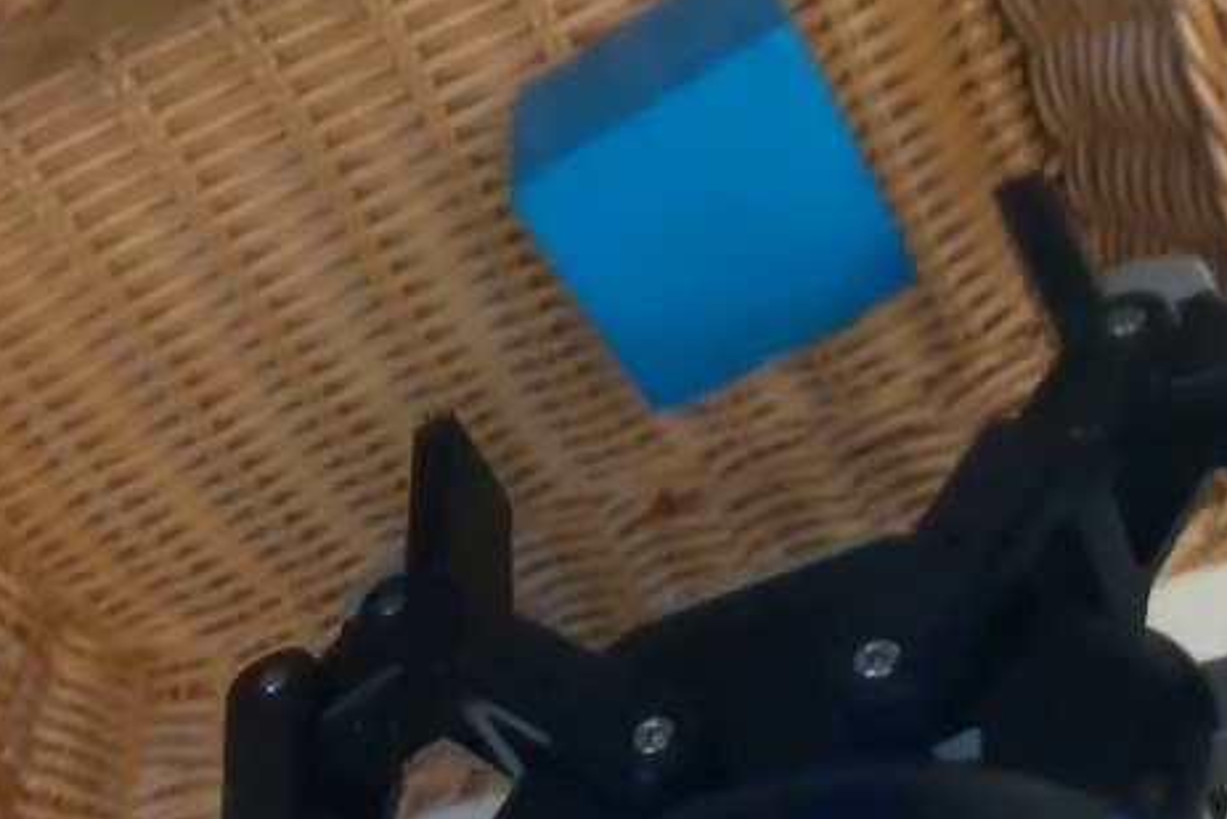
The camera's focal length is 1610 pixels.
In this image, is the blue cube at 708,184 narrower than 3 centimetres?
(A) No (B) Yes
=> A
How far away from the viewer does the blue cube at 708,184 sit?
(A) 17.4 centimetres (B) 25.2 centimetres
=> B
